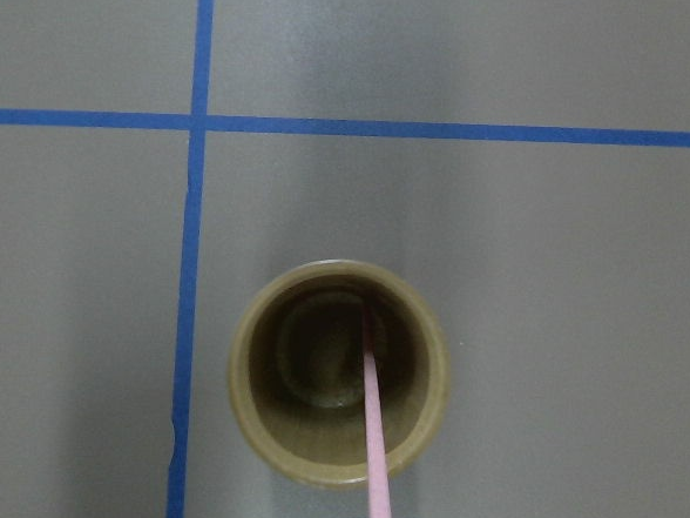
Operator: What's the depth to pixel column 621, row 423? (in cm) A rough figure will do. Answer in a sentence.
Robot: Measured from the camera, pixel column 621, row 423 is 33 cm away.
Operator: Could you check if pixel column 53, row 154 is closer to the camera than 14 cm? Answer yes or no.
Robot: No
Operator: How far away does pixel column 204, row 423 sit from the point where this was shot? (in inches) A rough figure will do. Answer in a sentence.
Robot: Pixel column 204, row 423 has a depth from the camera of 12 in.
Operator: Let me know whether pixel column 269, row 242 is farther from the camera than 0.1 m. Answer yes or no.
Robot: Yes
